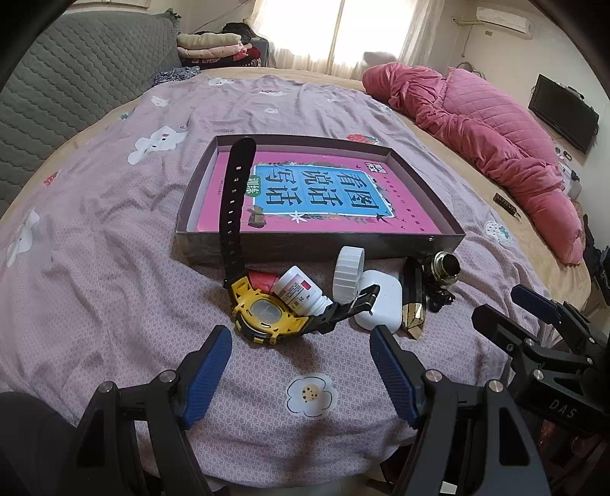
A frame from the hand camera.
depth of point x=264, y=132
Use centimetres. The depth is 40.6cm.
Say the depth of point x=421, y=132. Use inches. Looks like 26.1in.
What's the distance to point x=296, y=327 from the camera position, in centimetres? That's 16.5cm.
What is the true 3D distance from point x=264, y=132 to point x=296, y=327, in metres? roughly 0.400m
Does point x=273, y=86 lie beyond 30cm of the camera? Yes.
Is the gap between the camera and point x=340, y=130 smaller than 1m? Yes.
